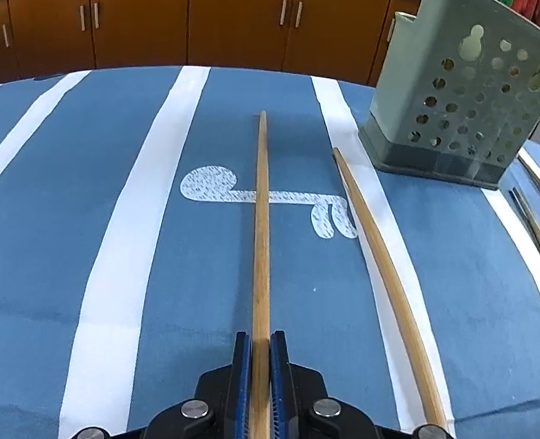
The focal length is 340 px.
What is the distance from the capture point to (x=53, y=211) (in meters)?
0.161

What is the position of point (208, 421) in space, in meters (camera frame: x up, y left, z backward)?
(-0.046, 0.014, -0.067)

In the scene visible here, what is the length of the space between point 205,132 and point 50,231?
125 mm

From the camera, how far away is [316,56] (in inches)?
49.12

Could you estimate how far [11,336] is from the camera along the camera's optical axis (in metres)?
0.107

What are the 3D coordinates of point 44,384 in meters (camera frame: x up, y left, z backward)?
(-0.061, 0.088, -0.098)

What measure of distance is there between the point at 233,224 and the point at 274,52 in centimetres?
124.2

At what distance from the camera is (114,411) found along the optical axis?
0.319ft

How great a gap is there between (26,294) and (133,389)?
0.071 m

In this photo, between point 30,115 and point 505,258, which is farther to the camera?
point 30,115

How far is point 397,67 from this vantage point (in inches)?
7.79

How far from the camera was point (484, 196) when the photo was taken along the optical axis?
9.26 inches

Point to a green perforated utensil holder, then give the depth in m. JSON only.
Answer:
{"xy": [465, 94], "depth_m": 0.183}

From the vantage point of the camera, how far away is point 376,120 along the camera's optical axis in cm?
23.3

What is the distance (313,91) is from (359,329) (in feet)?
0.784

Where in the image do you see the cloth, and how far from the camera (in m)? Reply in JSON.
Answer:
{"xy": [420, 280], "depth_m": 0.162}

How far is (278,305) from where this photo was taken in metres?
0.141

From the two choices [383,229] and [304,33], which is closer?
[383,229]

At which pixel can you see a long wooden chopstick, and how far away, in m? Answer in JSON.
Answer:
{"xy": [260, 231], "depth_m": 0.165}
